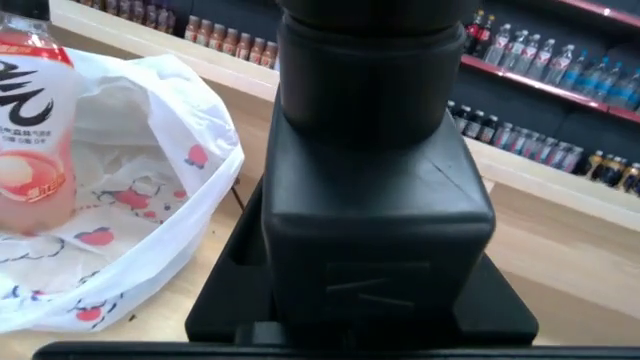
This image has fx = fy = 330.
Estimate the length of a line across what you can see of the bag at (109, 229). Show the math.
Real span ≈ 26.5 cm
Endpoints: (72, 330), (173, 56)
Span in the image = sqrt((173 - 72)^2 + (330 - 56)^2) = 292 px
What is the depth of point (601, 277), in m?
0.481
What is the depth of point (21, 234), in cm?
30.3
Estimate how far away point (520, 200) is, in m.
0.456
